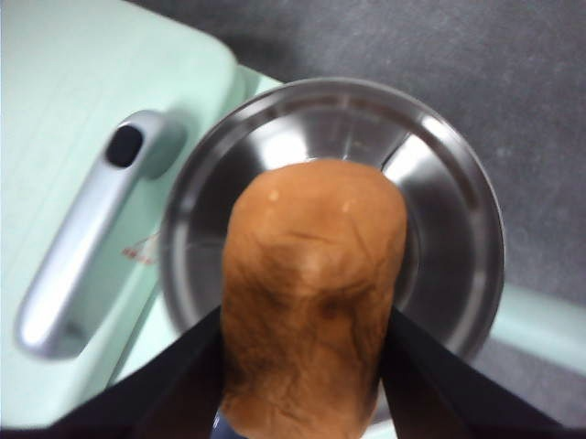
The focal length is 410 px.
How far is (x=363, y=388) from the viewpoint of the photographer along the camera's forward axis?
0.319 ft

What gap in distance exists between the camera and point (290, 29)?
346mm

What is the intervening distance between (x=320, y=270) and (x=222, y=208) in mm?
111

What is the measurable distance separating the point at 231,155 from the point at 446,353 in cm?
13.1

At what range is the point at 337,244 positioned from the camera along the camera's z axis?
0.090 meters

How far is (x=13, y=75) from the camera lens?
249 millimetres

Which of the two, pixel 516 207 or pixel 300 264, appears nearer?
pixel 300 264

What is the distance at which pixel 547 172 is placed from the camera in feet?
1.066

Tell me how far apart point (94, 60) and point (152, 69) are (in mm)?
36

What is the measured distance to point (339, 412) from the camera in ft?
0.315

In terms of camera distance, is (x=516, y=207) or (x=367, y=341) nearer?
(x=367, y=341)

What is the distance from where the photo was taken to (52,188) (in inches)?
9.36

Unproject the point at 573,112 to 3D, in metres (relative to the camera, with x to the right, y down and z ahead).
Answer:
(0.217, -0.085, 0.330)

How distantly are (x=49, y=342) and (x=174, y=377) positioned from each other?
163 mm

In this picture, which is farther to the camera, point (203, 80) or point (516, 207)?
point (516, 207)

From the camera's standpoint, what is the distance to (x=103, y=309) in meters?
0.233

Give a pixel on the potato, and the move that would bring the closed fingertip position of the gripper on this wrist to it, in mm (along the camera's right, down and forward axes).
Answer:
(314,293), offset (2, -13, -33)

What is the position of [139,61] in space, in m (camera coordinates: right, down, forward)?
(-0.094, -0.092, 0.244)
